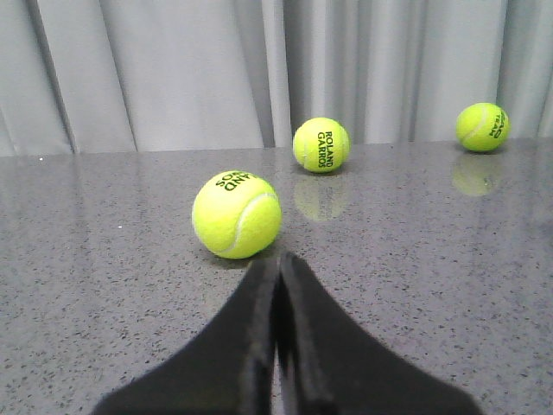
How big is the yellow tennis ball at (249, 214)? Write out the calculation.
Real span: about 6.7 cm
Edge pixels: (192, 214), (281, 214)
Apparent span = 281 - 192 = 89 px
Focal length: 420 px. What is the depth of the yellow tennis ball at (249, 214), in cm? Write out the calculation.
Depth = focal length * real span / apparent span = 420 * 6.7 / 89 = 31.6 cm
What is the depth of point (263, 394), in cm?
7.4
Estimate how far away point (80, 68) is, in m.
0.620
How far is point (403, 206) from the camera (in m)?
0.420
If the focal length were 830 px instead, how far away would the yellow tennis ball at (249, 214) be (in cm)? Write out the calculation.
Depth = focal length * real span / apparent span = 830 * 6.7 / 89 = 62.5 cm
